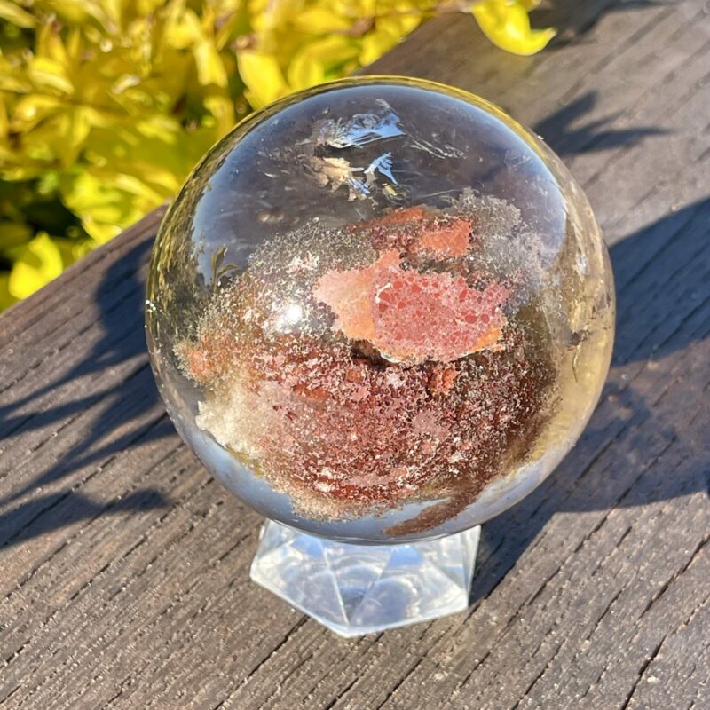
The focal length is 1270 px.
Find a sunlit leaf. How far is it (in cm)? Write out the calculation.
Pixel: (35, 267)
Endpoints: (12, 296), (52, 242)
Size in pixels = √((52 − 12)² + (296 − 242)²) = 67 px
True size ≈ 1.3 cm
Depth = focal length × true size / size in pixels = 1270 × 1.3 / 67 = 24.6 cm
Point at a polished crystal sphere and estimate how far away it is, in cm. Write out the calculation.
Pixel: (381, 311)
Endpoints: (150, 343), (611, 280)
Size in pixels = √((611 − 150)² + (343 − 280)²) = 465 px
True size ≈ 6.1 cm
Depth = focal length × true size / size in pixels = 1270 × 6.1 / 465 = 16.7 cm
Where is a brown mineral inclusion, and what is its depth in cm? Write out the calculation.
Pixel: (374, 366)
Endpoints: (180, 358), (553, 372)
Size in pixels = √((553 − 180)² + (372 − 358)²) = 373 px
True size ≈ 4.7 cm
Depth = focal length × true size / size in pixels = 1270 × 4.7 / 373 = 16.0 cm
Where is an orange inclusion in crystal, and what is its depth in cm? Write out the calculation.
Pixel: (413, 310)
Endpoints: (313, 292), (501, 326)
Size in pixels = √((501 − 313)² + (326 − 292)²) = 191 px
True size ≈ 2.4 cm
Depth = focal length × true size / size in pixels = 1270 × 2.4 / 191 = 16.0 cm
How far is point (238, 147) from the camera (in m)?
0.17
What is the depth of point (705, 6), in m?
0.29
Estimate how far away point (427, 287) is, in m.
0.16
